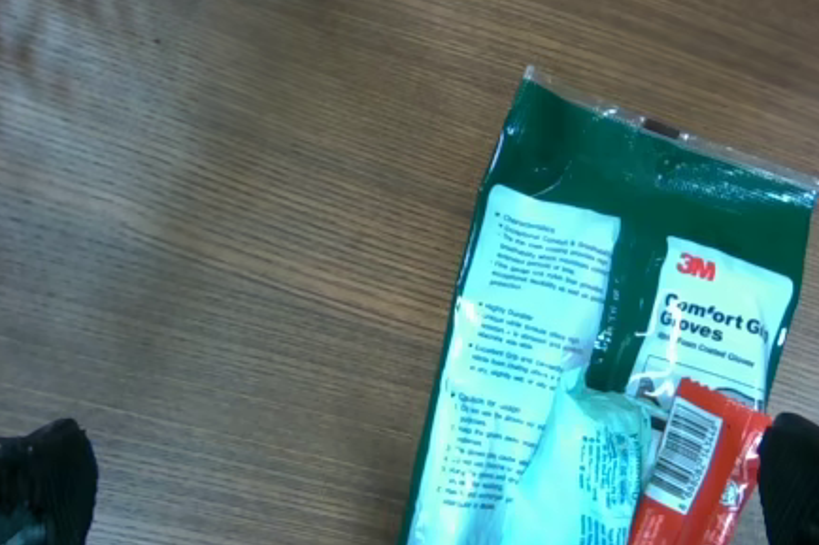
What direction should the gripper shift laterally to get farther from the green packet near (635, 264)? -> left
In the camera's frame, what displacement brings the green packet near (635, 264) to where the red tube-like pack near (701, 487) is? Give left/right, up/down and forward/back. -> right by 0.7 centimeters, down by 6.7 centimeters, back by 4.4 centimeters
